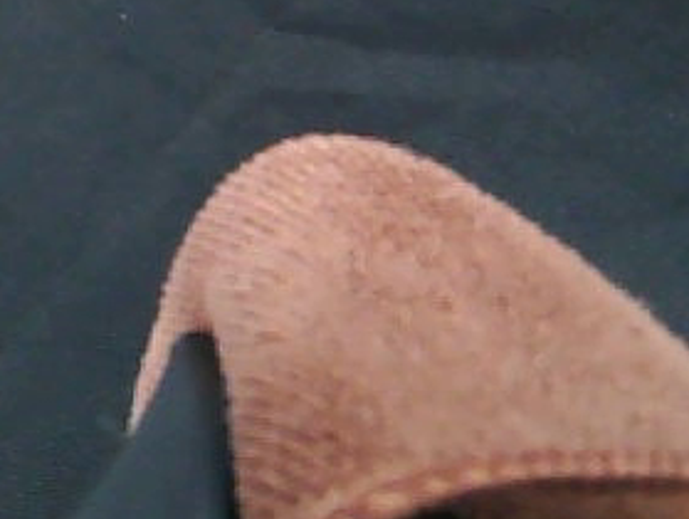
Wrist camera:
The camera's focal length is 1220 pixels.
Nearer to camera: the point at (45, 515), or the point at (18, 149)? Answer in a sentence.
The closer one is the point at (45, 515).
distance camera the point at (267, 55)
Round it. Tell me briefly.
About 68 cm.
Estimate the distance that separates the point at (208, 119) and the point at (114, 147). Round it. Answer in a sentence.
The distance is about 6 cm.
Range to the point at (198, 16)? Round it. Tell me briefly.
Maybe 70 cm.
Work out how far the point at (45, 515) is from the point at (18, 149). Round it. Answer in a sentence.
My estimate is 21 cm.
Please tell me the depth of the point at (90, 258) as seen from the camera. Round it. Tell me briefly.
Around 66 cm.
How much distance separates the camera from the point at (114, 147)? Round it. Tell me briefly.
Somewhere near 68 cm.
